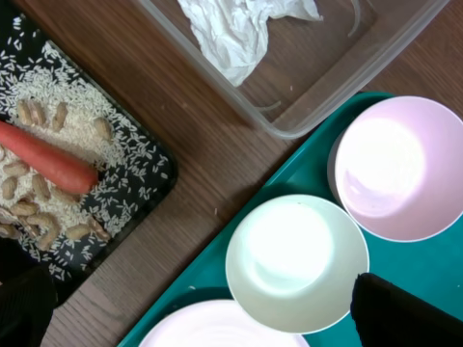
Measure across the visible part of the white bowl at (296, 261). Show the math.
Real size: about 11.8 cm
Edge pixels: (266, 324), (325, 199)
Size in pixels = sqrt((325 - 266)^2 + (324 - 199)^2) = 138 px
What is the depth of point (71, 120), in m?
0.293
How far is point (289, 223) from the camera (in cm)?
29.2
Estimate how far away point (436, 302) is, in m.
0.308
